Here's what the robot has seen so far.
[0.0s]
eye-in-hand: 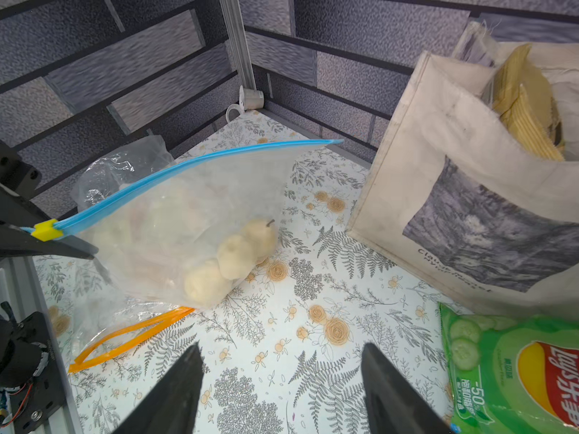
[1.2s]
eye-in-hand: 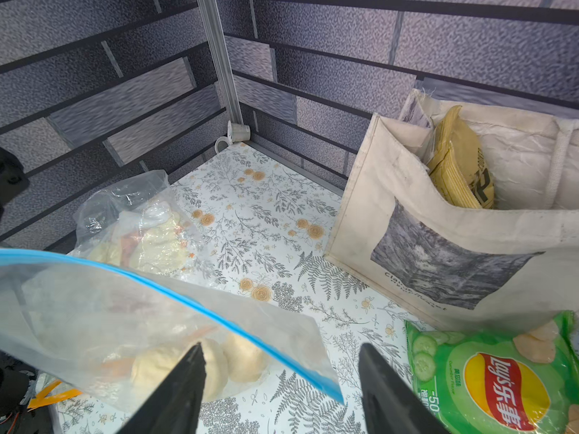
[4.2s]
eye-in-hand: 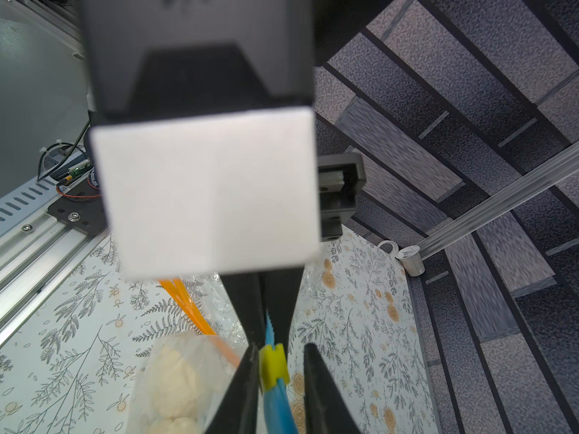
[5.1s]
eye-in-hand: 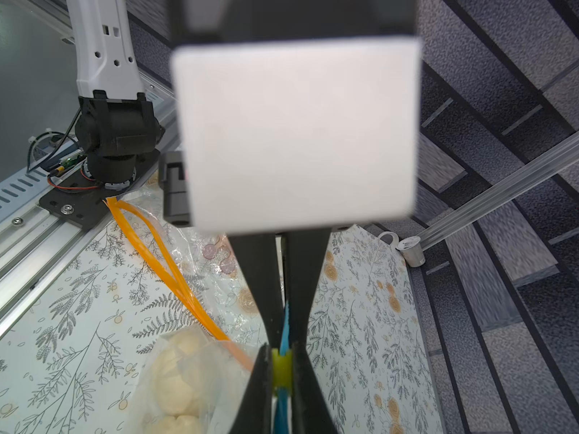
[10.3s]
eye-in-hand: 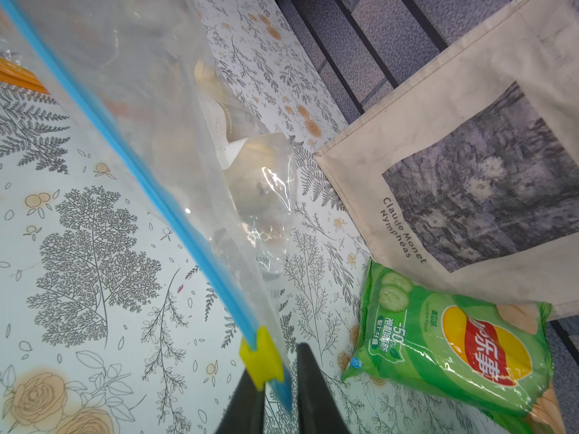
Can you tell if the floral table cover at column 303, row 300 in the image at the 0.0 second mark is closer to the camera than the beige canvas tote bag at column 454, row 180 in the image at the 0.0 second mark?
No

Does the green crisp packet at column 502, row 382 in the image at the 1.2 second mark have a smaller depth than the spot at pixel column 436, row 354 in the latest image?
No

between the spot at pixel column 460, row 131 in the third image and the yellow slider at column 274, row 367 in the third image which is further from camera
The spot at pixel column 460, row 131 in the third image

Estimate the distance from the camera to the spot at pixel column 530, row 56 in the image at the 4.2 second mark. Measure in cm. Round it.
48 centimetres

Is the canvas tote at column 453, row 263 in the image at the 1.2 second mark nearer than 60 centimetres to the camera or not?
Yes

